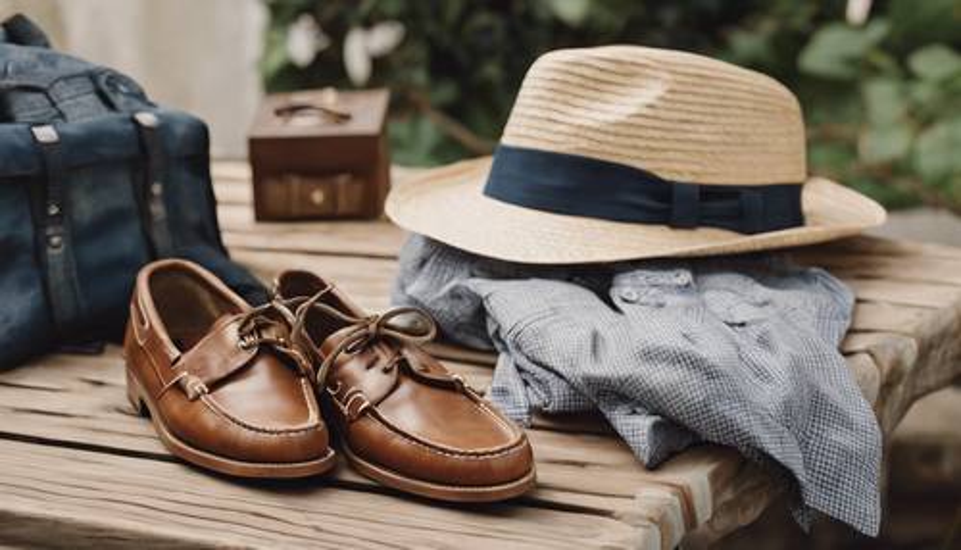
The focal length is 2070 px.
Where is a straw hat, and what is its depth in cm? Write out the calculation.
Position in the image: (637, 166)
Edges: (391, 193), (871, 200)
Size in the image = sqrt((871 - 391)**2 + (200 - 193)**2) = 480 px
Physical size ~ 34.2 cm
Distance from the camera = focal length * physical size / size in the image = 2070 * 34.2 / 480 = 147.5 cm
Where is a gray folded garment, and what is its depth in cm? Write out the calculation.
Position in the image: (671, 358)
Edges: (402, 274), (875, 424)
Size in the image = sqrt((875 - 402)**2 + (424 - 274)**2) = 496 px
Physical size ~ 31.9 cm
Distance from the camera = focal length * physical size / size in the image = 2070 * 31.9 / 496 = 133.1 cm
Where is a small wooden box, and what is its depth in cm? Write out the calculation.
Position in the image: (320, 154)
Edges: (254, 181), (383, 131)
Size in the image = sqrt((383 - 254)**2 + (181 - 131)**2) = 138 px
Physical size ~ 11.5 cm
Distance from the camera = focal length * physical size / size in the image = 2070 * 11.5 / 138 = 172.5 cm
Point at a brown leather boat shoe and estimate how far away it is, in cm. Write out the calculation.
Position in the image: (402, 400)
Edges: (277, 283), (510, 497)
Size in the image = sqrt((510 - 277)**2 + (497 - 283)**2) = 316 px
Physical size ~ 19.1 cm
Distance from the camera = focal length * physical size / size in the image = 2070 * 19.1 / 316 = 125.1 cm
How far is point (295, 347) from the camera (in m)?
1.283
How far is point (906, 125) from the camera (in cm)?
211.5
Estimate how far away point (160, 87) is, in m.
2.200
